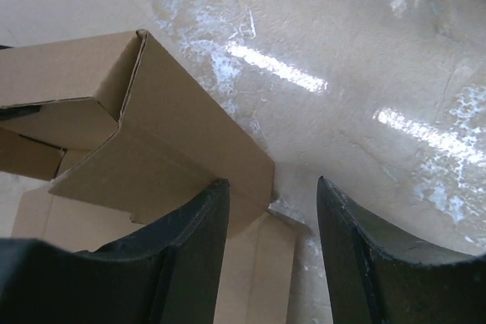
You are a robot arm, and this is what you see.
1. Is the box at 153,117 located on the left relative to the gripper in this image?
Yes.
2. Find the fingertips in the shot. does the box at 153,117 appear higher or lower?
Higher.
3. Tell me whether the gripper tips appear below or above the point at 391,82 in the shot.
Below.
